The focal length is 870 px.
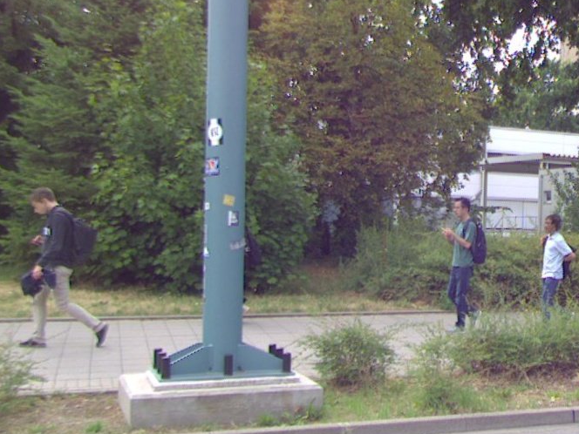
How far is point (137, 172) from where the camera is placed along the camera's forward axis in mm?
15949

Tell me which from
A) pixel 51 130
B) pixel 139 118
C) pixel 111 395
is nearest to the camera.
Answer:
pixel 111 395

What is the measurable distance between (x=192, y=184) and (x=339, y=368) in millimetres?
7596

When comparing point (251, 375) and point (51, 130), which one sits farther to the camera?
point (51, 130)

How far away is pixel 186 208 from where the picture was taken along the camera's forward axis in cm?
1703

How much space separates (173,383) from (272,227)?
972cm

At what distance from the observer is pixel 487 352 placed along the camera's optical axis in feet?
25.3

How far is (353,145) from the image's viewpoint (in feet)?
74.1

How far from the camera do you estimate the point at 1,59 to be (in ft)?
79.8

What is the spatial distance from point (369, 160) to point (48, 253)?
58.2ft

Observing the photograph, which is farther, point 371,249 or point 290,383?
point 371,249

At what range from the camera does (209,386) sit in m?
7.02

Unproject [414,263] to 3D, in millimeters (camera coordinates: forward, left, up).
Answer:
(15078, -2214, -778)

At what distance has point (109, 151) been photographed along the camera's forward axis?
17.0 m

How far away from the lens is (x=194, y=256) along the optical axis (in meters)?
16.3

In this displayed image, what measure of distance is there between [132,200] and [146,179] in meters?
0.57

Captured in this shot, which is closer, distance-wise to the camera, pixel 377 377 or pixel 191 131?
pixel 377 377

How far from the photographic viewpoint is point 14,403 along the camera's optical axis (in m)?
7.41

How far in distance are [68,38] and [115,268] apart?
186 inches

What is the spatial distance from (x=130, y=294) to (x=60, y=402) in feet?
26.1

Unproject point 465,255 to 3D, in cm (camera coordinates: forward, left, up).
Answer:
(1147, -237, -50)

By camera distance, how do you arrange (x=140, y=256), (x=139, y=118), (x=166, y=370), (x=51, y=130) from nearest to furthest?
1. (x=166, y=370)
2. (x=139, y=118)
3. (x=140, y=256)
4. (x=51, y=130)

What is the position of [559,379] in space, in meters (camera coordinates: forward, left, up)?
(8.30, -2.69, -1.57)
